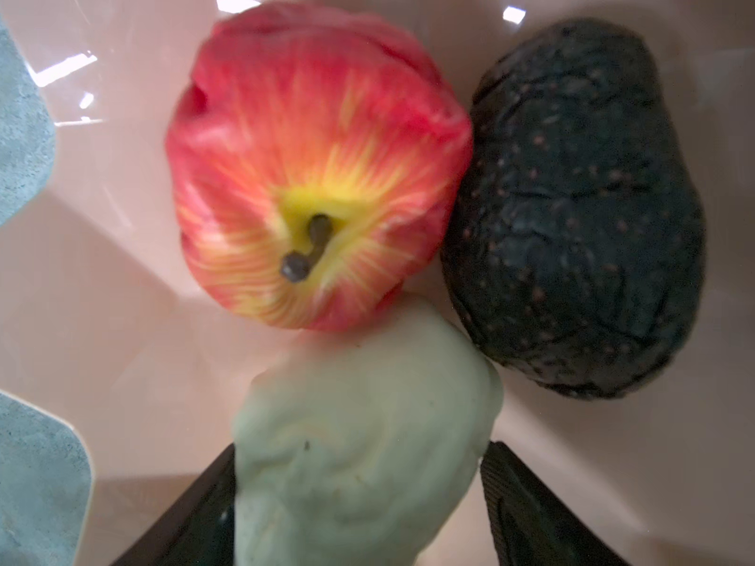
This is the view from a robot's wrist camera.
Sliding the dark avocado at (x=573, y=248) straight sideways in the image until it meets the red apple, which direction would it travel: right or left?
Answer:
left
If your eyes travel up the frame, which of the dark avocado or the red apple is the final one they meet?
Answer:
the red apple
If the dark avocado and the red apple got mixed up and traded places, where would the red apple sit relative to the dark avocado afterward, right or left?
Answer:
right
Reading the picture as a north-up map, is the dark avocado further south than the red apple?
Answer:
yes
